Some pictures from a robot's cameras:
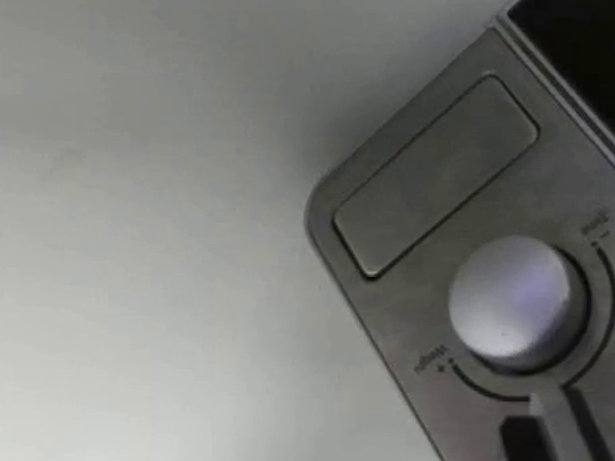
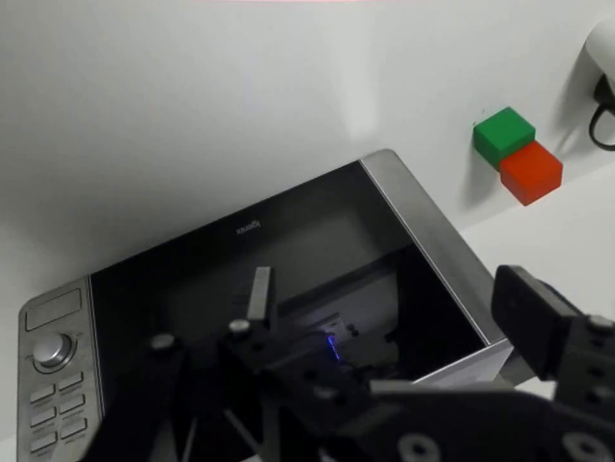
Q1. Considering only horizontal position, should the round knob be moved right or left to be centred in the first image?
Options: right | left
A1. left

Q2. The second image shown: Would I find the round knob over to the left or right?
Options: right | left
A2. left

